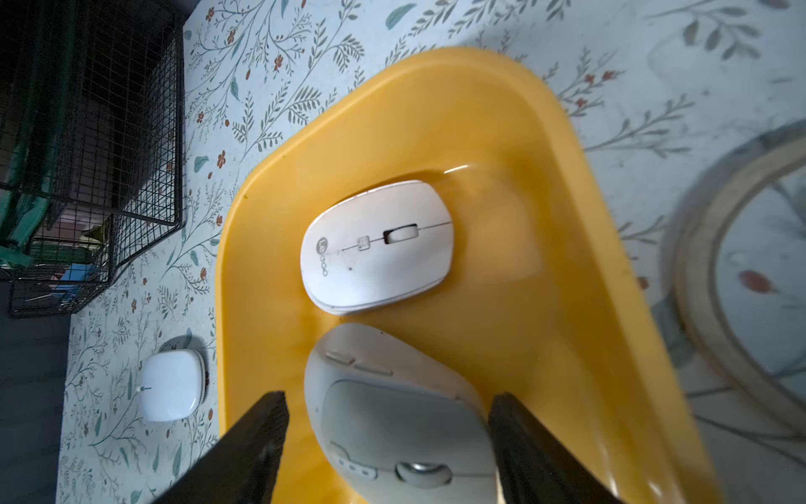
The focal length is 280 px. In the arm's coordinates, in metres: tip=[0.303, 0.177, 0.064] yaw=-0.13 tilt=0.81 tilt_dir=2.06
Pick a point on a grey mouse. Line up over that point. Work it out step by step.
Grey mouse: pixel (392, 427)
Spot straight below the gripper: (403, 401)
Offset right in the picture: about -0.003 m
Offset up in the picture: about -0.008 m
Picture right, in the arm's axes = (cos(yaw), sin(yaw)) = (cos(-0.13), sin(-0.13)) = (0.992, -0.130)
Picture up, in the arm's axes = (-sin(yaw), cos(yaw)) = (0.130, 0.992)
Move = offset right * picture right + offset up * picture up = -0.003 * (0.992, -0.130) + (-0.008) * (0.130, 0.992) = (-0.004, -0.008) m
Target = tip + move = (0.303, 0.177) + (-0.004, -0.008) = (0.299, 0.169) m
Distance to move = sqrt((-0.004)^2 + (-0.008)^2) = 0.009 m
Already lined up (within 0.02 m)? 0.009 < 0.02, so yes
